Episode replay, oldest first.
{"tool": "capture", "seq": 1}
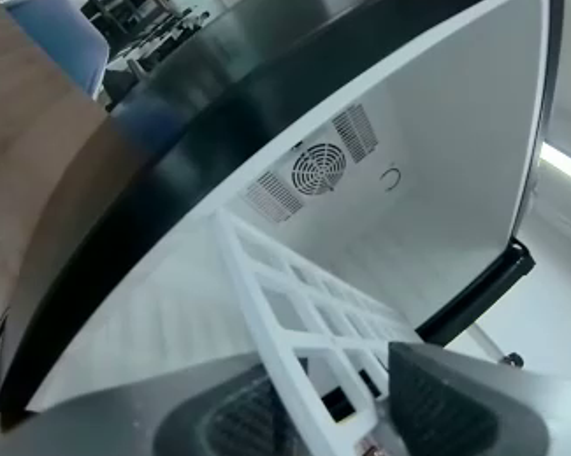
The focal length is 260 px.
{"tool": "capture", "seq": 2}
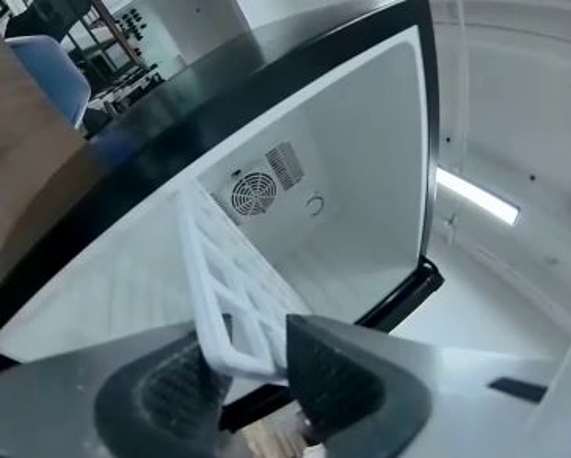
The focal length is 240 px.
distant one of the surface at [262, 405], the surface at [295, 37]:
The surface at [262, 405].
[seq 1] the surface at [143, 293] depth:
30 cm.
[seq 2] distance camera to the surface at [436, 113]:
19 cm.
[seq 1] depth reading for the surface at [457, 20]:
7 cm.
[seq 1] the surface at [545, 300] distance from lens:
198 cm.
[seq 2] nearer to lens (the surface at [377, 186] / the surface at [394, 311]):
The surface at [377, 186].
